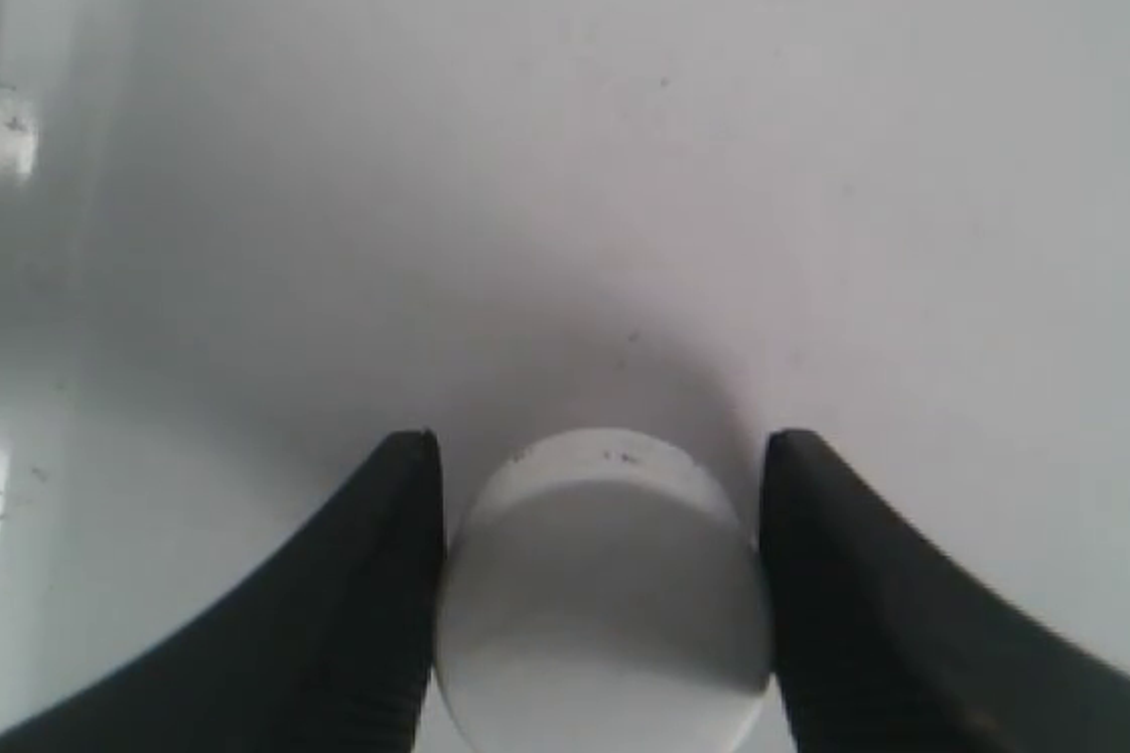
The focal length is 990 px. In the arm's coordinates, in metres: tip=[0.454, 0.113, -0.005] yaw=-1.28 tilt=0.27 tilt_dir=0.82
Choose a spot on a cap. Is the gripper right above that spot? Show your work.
Cap: at (607, 603)
Spot straight below the gripper: (605, 516)
Error right in the image ≈ 0.003 m
Error up in the image ≈ -0.002 m
Image right, in the arm's axes = (cos(yaw), sin(yaw)) = (cos(-1.28), sin(-1.28)) = (0.287, -0.958)
Image up, in the arm's axes = (-sin(yaw), cos(yaw)) = (0.958, 0.287)
Move = error right × image right + error up × image up = 0.003 × (0.287, -0.958) + (-0.002) × (0.958, 0.287) = (-0.001, -0.003) m
Target = tip + move = (0.454, 0.113) + (-0.001, -0.003) = (0.453, 0.110) m
Distance to move = √((-0.001)² + (-0.003)²) = 0.003 m
Lined up (within 0.02 m)? 0.003 < 0.02, so yes
